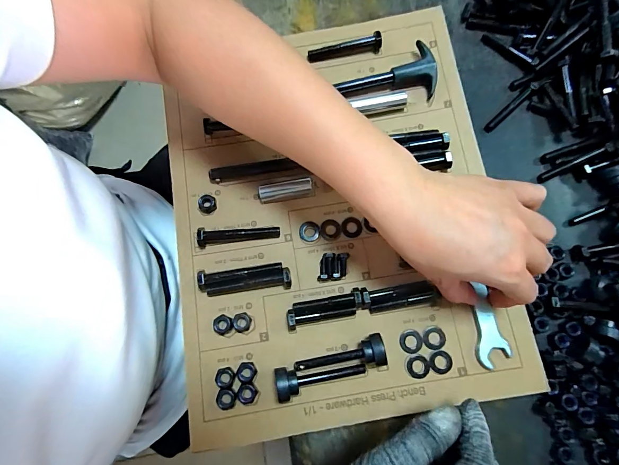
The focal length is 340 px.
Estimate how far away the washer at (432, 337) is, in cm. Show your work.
Edge pixels: (422, 338), (446, 338)
True span ≈ 2.1 cm
Apparent span = 446 − 422 = 24 px
Depth = focal length × true span / apparent span = 340 × 2.1 / 24 = 29.8 cm
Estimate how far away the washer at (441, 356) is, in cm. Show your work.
Edge pixels: (440, 350), (440, 374)
True span ≈ 2.1 cm
Apparent span = 374 − 350 = 24 px
Depth = focal length × true span / apparent span = 340 × 2.1 / 24 = 29.8 cm
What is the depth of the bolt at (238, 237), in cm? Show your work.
Edge pixels: (196, 238), (279, 236)
True span ≈ 7.7 cm
Apparent span = √((279 − 196)² + (238 − 236)²) = 83 px
Depth = focal length × true span / apparent span = 340 × 7.7 / 83 = 31.5 cm
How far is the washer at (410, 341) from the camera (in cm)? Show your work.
Edge pixels: (411, 330), (411, 354)
True span ≈ 2.1 cm
Apparent span = 354 − 330 = 24 px
Depth = focal length × true span / apparent span = 340 × 2.1 / 24 = 29.8 cm
